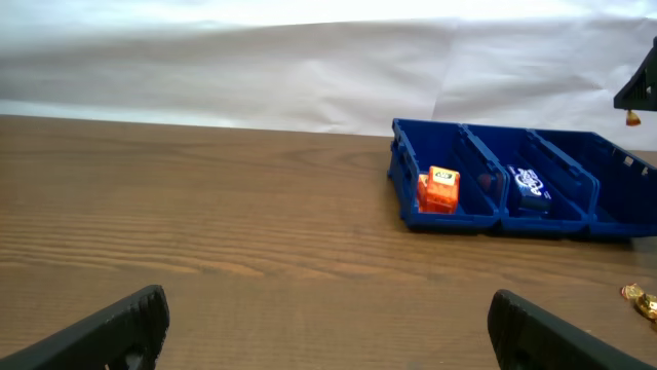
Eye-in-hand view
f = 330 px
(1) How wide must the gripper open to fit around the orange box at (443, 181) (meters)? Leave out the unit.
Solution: 0.035
